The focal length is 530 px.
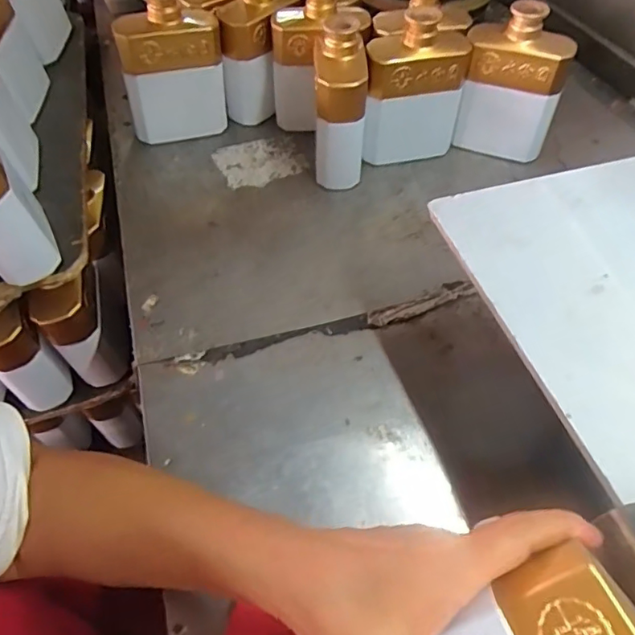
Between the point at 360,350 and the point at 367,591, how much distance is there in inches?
10.28

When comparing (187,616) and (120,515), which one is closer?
(120,515)

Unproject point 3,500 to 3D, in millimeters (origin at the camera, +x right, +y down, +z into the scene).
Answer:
(-175, 101, 299)

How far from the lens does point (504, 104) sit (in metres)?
0.568

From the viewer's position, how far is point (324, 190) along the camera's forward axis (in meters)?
0.608

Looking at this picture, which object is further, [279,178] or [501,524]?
[279,178]

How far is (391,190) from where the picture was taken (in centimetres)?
61.1

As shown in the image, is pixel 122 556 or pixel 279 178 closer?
pixel 122 556

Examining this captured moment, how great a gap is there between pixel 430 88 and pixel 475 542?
18.50 inches

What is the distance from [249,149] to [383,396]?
0.375 m

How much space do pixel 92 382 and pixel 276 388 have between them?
0.285 meters

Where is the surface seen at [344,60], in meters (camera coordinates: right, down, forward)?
(0.027, -0.260, 0.518)

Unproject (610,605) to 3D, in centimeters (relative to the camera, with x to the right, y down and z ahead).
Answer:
(11.5, 11.3, 21.2)

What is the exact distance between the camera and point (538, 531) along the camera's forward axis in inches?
9.49

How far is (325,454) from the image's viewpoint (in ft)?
1.368

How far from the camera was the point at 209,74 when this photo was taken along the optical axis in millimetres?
615

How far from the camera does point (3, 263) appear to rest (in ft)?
1.556

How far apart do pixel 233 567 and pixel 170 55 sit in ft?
1.787

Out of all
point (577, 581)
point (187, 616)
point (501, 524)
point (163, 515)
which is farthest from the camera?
point (187, 616)

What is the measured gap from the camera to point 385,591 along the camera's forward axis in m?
0.231

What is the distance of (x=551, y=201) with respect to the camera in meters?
0.403

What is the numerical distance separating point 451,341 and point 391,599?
28.7cm

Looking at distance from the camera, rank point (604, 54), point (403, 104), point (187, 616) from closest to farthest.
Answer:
1. point (187, 616)
2. point (403, 104)
3. point (604, 54)
